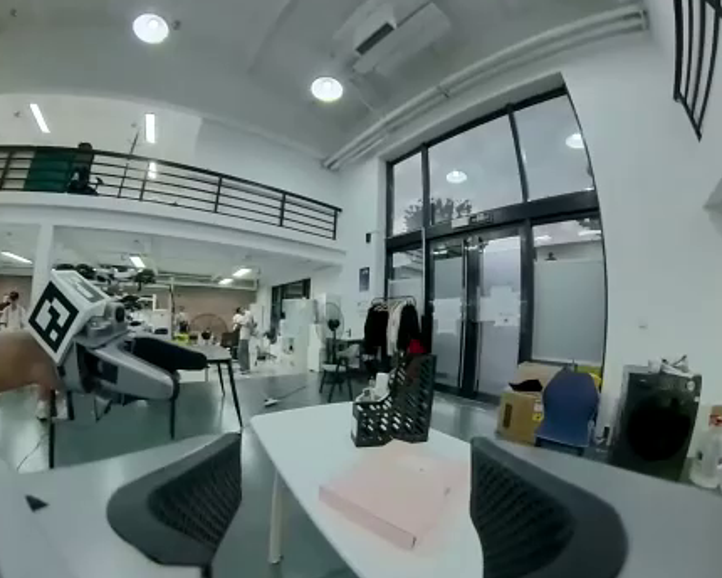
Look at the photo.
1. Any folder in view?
Yes.
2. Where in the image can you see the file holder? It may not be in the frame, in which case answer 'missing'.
x=395, y=405
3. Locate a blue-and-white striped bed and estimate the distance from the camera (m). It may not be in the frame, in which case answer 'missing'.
missing
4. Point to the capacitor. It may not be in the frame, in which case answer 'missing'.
missing
